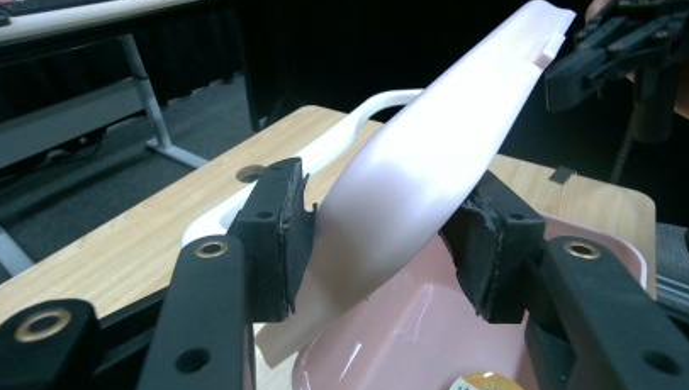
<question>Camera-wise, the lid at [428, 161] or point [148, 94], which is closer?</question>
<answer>the lid at [428, 161]</answer>
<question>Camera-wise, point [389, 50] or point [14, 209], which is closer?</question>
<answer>point [389, 50]</answer>
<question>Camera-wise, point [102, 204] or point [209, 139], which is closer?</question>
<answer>point [102, 204]</answer>
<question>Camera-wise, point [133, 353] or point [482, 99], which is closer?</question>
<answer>point [133, 353]</answer>
